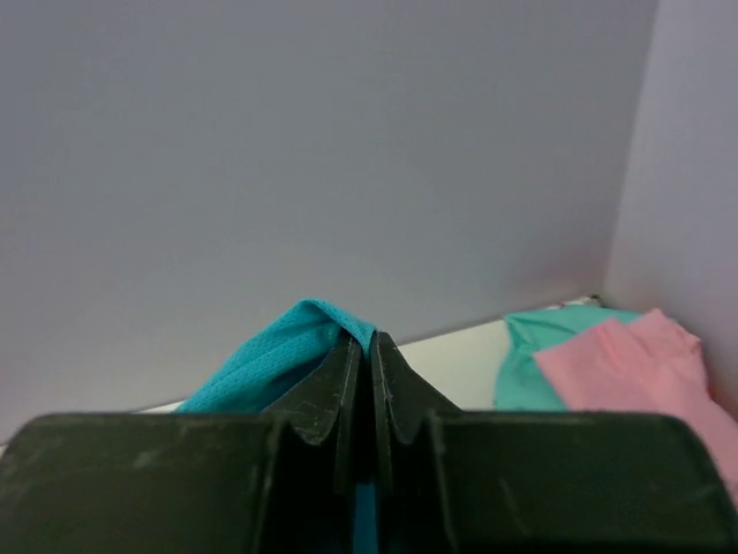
[request] How far away from the viewer does the pink shirt located at [647, 374] sit (cm)? Roughly is fine. Return JSON.
[reply] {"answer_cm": 58}
[request] Range to the mint shirt located at [542, 343] (cm)? Roughly is fine. Return JSON.
[reply] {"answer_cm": 67}
[request] What distance is pixel [383, 379] from the camera at (cm)? Roughly is fine. Return JSON.
[reply] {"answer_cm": 10}
